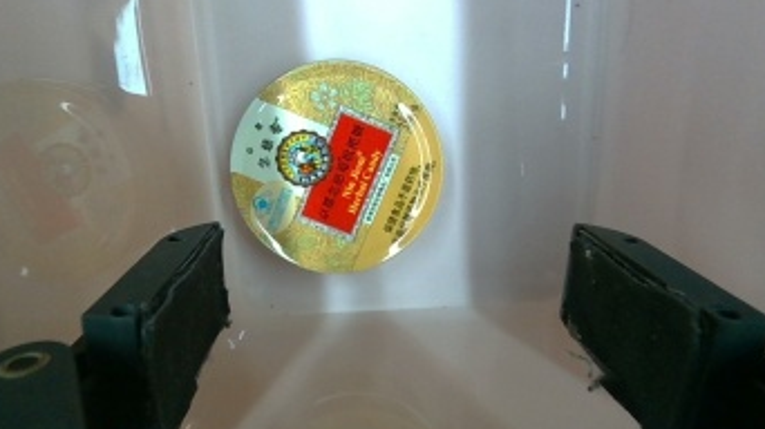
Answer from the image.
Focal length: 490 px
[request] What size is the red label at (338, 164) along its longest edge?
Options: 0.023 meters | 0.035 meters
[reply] 0.035 meters
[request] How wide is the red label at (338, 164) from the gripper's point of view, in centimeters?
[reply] 1.4 centimeters
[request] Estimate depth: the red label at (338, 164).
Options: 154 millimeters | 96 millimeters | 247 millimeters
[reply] 154 millimeters
